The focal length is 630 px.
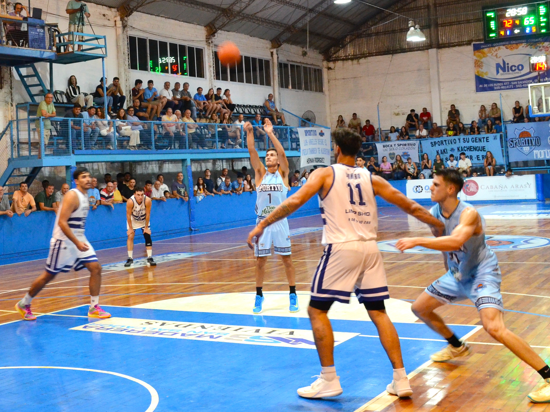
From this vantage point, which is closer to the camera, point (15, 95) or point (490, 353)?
point (490, 353)

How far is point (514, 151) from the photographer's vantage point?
2634 cm

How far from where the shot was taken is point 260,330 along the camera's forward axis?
7006mm

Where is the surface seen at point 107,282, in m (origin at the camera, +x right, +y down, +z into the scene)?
(-3.02, 1.37, 11.22)

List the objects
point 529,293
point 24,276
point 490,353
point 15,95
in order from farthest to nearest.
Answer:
point 15,95 → point 24,276 → point 529,293 → point 490,353

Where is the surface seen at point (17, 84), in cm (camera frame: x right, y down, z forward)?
(-802, -379, 1934)

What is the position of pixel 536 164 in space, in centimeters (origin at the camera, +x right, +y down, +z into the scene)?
(1129, -180, 2753)

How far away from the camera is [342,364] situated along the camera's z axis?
221 inches

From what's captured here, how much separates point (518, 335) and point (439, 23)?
1133 inches

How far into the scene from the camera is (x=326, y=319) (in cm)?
478

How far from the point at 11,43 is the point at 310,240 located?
10026 millimetres

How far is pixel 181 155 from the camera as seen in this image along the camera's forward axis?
21.5 metres

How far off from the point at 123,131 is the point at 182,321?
1288 centimetres

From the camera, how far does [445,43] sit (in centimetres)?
3240

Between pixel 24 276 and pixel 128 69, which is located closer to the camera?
pixel 24 276

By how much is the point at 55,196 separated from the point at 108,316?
1025cm

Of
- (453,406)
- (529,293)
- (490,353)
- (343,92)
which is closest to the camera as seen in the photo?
(453,406)

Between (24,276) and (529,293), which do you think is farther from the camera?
(24,276)

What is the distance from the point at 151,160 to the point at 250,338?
15.5m

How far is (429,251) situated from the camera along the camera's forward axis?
43.8ft

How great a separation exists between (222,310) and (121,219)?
11.2 m

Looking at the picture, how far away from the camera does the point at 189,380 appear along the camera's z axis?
17.7 ft

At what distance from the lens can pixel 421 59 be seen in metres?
33.1
